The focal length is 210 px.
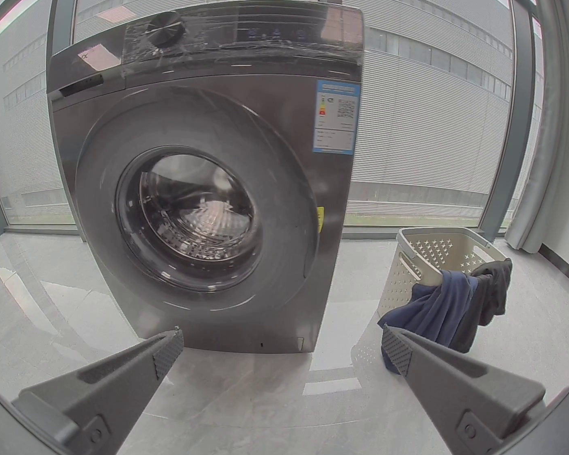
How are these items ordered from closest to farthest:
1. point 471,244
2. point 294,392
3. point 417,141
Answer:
point 294,392 < point 471,244 < point 417,141

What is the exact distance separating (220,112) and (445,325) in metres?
0.70

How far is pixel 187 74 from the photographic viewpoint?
252 mm

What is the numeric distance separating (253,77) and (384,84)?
1040 mm

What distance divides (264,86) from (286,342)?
24.48 inches

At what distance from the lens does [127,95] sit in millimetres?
257

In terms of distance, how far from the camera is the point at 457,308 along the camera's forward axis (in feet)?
1.44

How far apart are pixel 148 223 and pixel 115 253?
0.11 m

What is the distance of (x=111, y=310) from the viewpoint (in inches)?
26.67

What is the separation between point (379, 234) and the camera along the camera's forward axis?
1.27m

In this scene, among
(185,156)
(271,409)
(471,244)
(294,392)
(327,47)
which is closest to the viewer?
(327,47)

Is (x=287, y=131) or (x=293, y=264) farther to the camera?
(x=293, y=264)

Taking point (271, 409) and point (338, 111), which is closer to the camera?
point (338, 111)

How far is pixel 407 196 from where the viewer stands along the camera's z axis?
1256 mm

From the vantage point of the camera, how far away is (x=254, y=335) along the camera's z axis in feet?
1.81

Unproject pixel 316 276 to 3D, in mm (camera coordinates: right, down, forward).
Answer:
(70, 107, 451)

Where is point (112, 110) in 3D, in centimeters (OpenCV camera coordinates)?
(-26.5, -18.1, 24.2)

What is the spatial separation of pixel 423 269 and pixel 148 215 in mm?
712

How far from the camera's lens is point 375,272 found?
1.00m

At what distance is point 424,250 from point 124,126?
92.5 cm

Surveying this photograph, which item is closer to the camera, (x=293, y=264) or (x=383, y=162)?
(x=293, y=264)

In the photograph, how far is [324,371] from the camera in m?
0.57

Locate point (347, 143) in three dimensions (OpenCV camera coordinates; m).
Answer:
(0.101, -0.134, 0.317)
